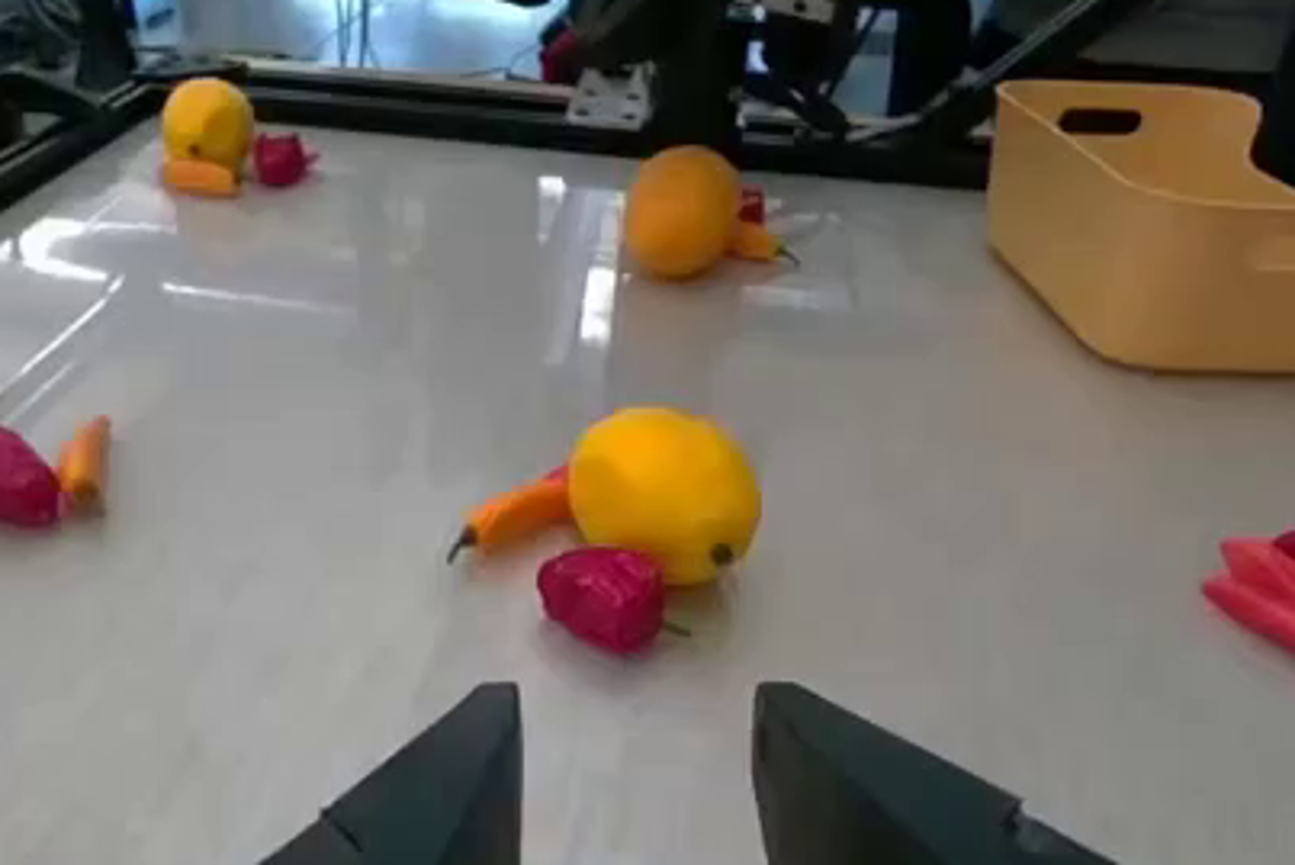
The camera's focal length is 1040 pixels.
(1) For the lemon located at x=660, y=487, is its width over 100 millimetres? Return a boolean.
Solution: false
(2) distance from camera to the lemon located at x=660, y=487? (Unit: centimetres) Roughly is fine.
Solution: 30 centimetres
